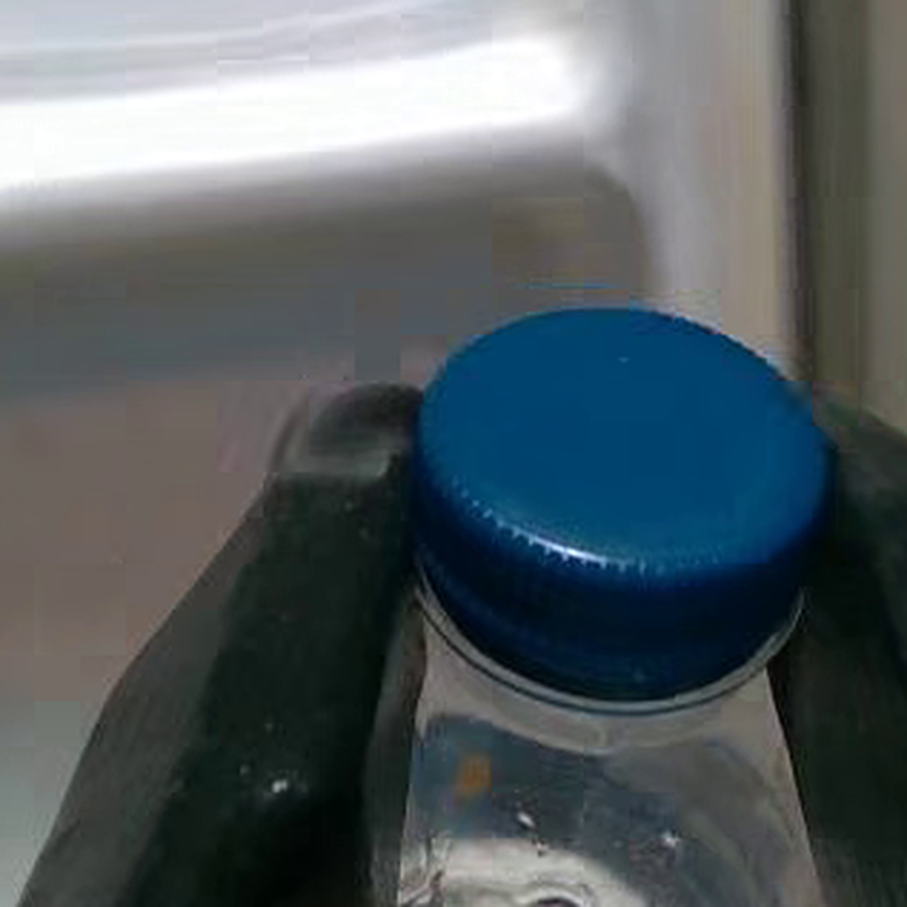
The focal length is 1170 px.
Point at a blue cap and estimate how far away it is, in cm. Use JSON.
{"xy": [622, 470], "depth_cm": 7.5}
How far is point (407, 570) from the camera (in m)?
0.076
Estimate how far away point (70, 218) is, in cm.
28.2
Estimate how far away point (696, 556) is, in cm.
7.0
